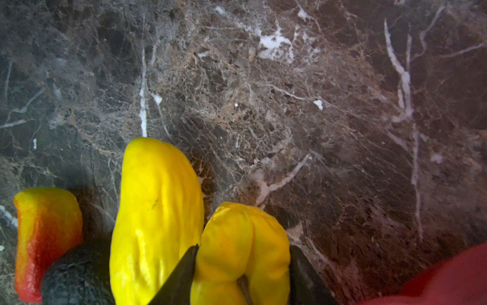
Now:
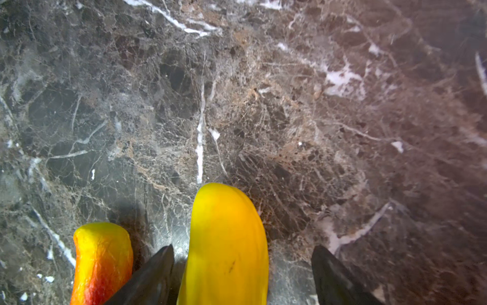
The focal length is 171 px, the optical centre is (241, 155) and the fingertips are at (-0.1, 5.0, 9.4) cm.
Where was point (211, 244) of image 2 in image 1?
[136, 187]
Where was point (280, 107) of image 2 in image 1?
[218, 70]
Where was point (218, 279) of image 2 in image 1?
[142, 215]
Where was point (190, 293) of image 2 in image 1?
[120, 229]
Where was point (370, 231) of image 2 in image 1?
[293, 179]
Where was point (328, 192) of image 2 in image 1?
[260, 148]
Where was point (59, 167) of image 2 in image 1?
out of view
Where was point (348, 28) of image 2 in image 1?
out of view
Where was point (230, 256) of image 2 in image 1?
[153, 195]
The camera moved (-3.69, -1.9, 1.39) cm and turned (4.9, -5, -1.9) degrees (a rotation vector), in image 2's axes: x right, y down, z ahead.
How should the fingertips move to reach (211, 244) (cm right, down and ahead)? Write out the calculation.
Same point in image 1: (136, 187)
Lens distortion: small
With the camera's turn undone = (136, 187) rotated by (-4.9, 5, 1.9) degrees = (153, 197)
Parallax in x = 153 - 211 = -58 px
Pixels from centre = 153 - 241 = -88 px
Depth = (focal length × move right - pixels from centre × move ahead) / parallax = (171 × (-3.69) - (-88) × 1.39) / (-58) = (-630.99 - (-122.32)) / (-58) = -508.67 / (-58) = 8.8 cm
Right of the camera ≈ -1.6 cm
Down from the camera ≈ 4.2 cm
From the fingertips = (right, down, depth) - fingertips = (-1.6, 4.2, 8.8) - (-0.1, 5.0, 9.4) = (-1.5, -0.8, -0.6) cm
Would closing now pinch that exact spot? maybe
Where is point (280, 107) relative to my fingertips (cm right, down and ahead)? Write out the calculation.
Same point in image 1: (218, 70)
Lens distortion: small
With the camera's turn undone = (218, 70) rotated by (-4.9, 5, 1.9) degrees = (236, 88)
Parallax in x = 236 - 280 = -44 px
Pixels from centre = 236 - 241 = -5 px
Depth = (focal length × move right - pixels from centre × move ahead) / parallax = (171 × (-3.69) - (-5) × 1.39) / (-44) = (-630.99 - (-6.95)) / (-44) = -624.04 / (-44) = 14.2 cm
Right of the camera ≈ 3.2 cm
Down from the camera ≈ -3.8 cm
From the fingertips = (right, down, depth) - fingertips = (3.2, -3.8, 14.2) - (-0.1, 5.0, 9.4) = (3.3, -8.8, 4.8) cm
Would closing now pinch that exact spot? no
